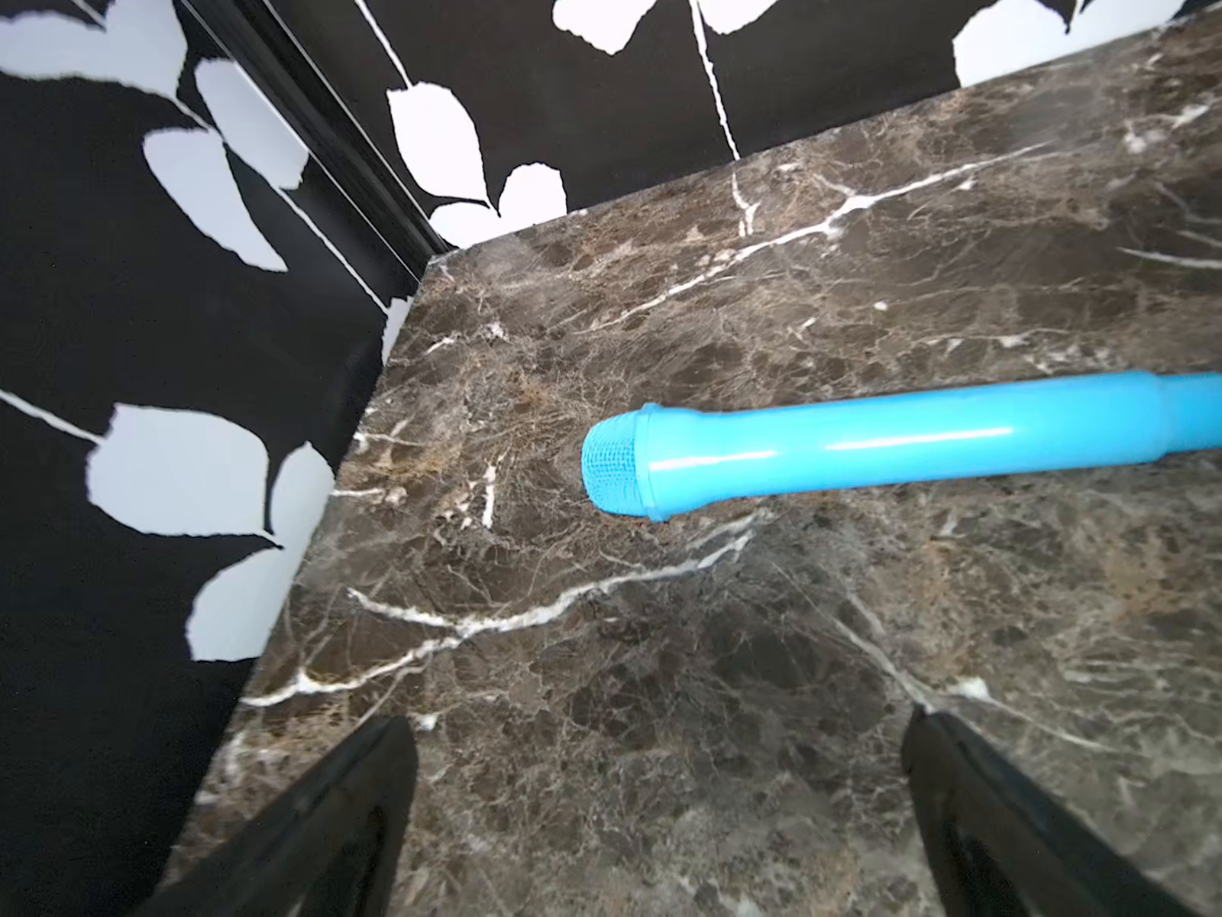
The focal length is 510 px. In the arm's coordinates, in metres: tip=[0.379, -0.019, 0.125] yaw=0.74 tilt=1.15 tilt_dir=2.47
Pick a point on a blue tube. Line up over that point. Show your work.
Blue tube: at (913, 445)
Going straight down, the gripper lands at: (759, 795)
Gap right in the picture ≈ 0.075 m
Gap up in the picture ≈ 0.100 m
Picture right, in the arm's axes = (cos(yaw), sin(yaw)) = (cos(0.74), sin(0.74)) = (0.738, 0.674)
Picture up, in the arm's axes = (-sin(yaw), cos(yaw)) = (-0.674, 0.738)
Move = gap right × picture right + gap up × picture up = 0.075 × (0.738, 0.674) + 0.100 × (-0.674, 0.738) = (-0.012, 0.124) m
New position = tip + move = (0.379, -0.019) + (-0.012, 0.124) = (0.367, 0.105) m
Length of the move = √((-0.012)² + 0.124²) = 0.125 m
Lined up before the move (within 0.02 m)? 0.125 ≥ 0.02, so no
